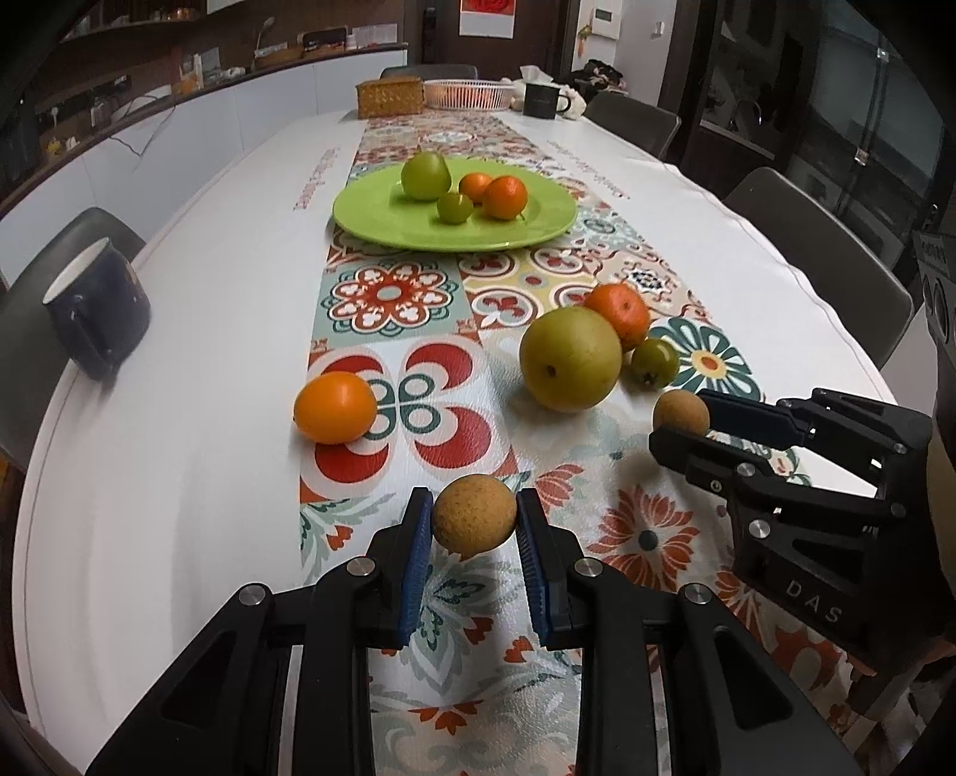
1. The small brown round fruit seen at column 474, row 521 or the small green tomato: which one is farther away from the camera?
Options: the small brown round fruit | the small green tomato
the small green tomato
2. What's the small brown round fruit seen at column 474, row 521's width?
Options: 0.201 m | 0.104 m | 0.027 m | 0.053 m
0.027 m
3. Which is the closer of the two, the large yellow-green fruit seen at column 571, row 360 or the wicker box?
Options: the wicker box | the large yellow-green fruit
the large yellow-green fruit
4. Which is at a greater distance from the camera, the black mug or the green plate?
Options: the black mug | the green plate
the black mug
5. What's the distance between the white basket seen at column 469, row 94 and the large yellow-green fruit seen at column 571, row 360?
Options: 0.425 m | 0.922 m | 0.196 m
0.922 m
